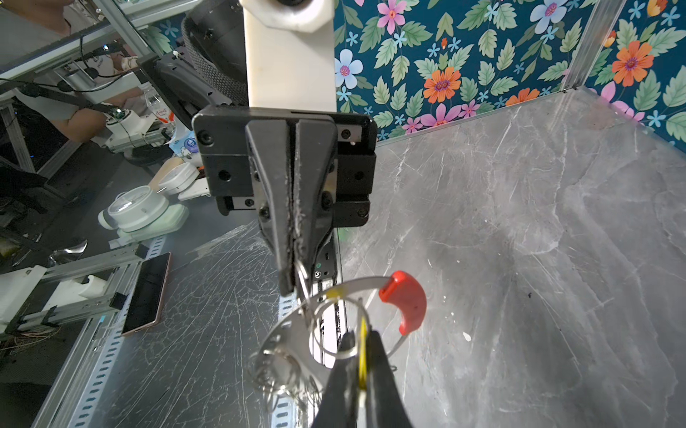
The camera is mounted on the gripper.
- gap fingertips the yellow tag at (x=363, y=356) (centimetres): 1.8
